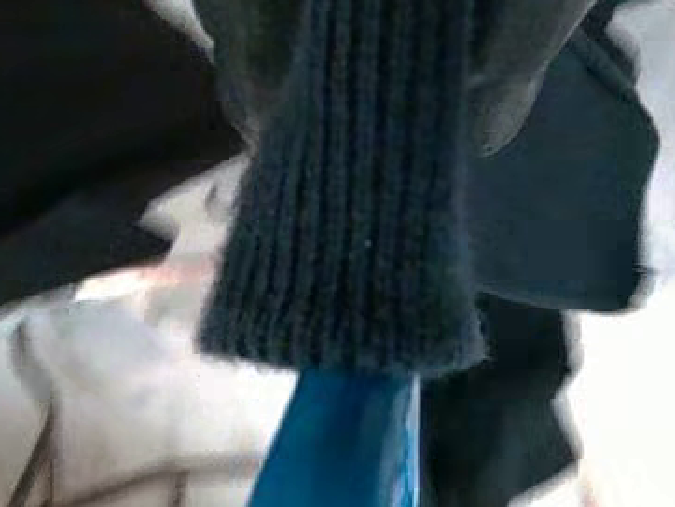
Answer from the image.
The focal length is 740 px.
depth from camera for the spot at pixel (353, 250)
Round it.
The depth is 0.06 metres.
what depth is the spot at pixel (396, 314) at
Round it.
0.06 metres, roughly.
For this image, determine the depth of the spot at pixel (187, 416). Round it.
The depth is 1.11 metres.
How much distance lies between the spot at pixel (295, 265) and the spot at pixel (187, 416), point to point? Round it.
About 1.10 metres.
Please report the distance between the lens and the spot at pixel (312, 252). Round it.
The camera is 0.06 metres from the spot at pixel (312, 252).
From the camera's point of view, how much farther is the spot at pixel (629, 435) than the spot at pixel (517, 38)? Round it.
by 0.83 metres
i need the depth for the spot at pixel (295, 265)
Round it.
Somewhere near 0.06 metres.
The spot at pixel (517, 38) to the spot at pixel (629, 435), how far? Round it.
Best guess: 0.93 metres.
